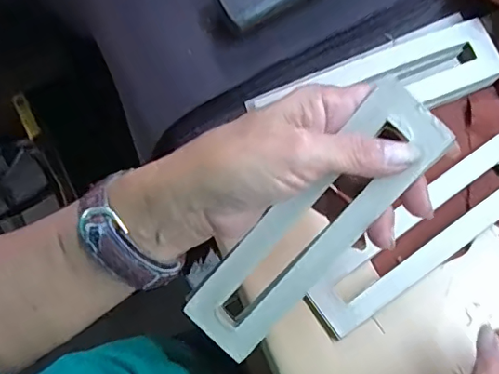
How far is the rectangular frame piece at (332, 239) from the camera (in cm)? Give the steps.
Opposite edges: (424, 106), (203, 332)
Physical span ≈ 15.4 cm
Apparent span = sqrt((424 - 203)^2 + (332 - 106)^2) = 316 px
Focal length ≈ 520 px
Depth = focal length * physical span / apparent span = 520 * 15.4 / 316 = 25.3 cm
